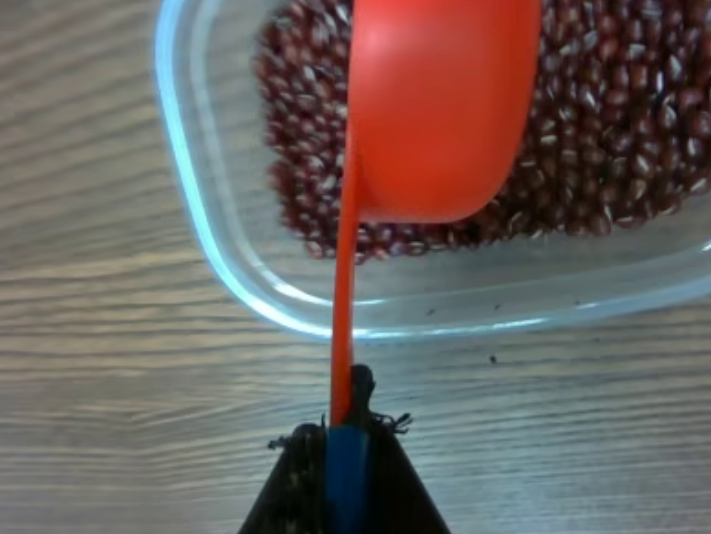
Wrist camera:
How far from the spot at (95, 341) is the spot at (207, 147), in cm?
14.7
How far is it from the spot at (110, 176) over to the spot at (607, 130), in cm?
18.8
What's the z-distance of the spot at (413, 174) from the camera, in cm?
10.3
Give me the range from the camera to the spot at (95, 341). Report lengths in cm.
26.7
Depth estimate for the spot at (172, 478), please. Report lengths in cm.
28.2
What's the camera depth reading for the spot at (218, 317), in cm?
25.2
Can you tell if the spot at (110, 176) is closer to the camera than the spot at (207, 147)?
no
